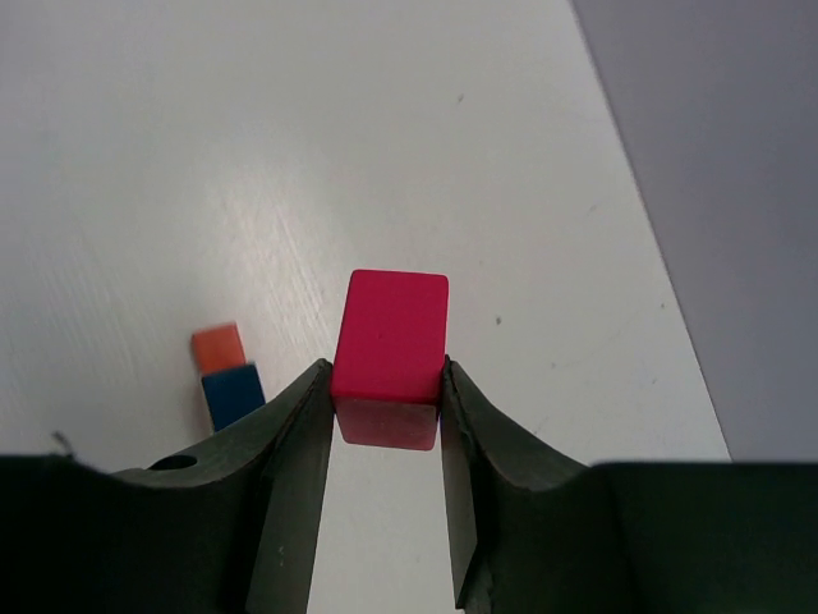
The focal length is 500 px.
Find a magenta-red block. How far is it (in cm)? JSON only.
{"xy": [390, 354], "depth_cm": 13.8}
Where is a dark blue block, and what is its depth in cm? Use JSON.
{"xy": [234, 393], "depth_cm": 28.9}
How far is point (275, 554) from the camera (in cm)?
8.0
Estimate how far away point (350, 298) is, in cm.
14.7
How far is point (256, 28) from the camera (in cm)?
39.3
